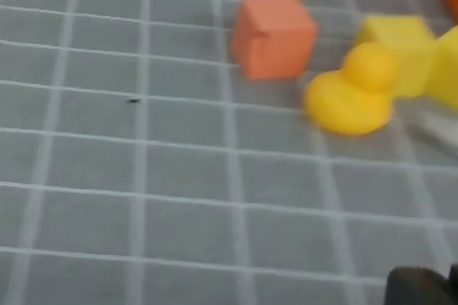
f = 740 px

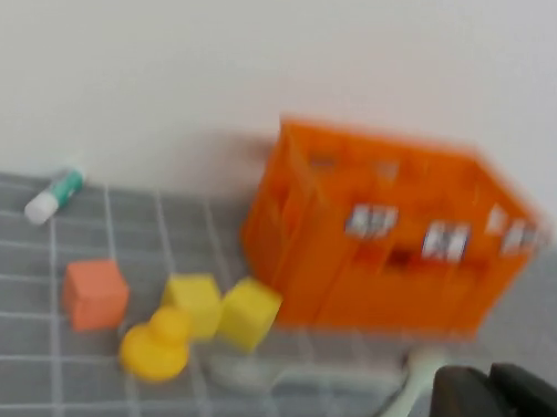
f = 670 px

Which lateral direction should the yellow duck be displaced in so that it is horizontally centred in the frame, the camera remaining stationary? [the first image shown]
left

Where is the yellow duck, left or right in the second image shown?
left

